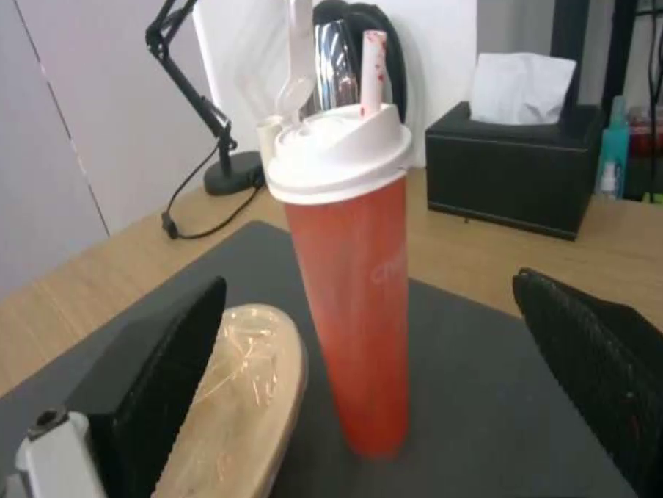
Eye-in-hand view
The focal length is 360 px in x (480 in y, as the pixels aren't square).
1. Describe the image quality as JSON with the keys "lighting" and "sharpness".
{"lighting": "bright", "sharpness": "slightly soft"}
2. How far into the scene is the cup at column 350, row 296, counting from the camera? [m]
0.213
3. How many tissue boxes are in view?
There is one tissue box in view.
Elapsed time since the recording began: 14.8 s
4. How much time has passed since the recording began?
14.8 seconds
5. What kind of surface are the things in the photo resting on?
They are on a wood-coloured table partly covered by a dark mat.
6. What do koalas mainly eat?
Koalas mainly eat eucalyptus leaves.
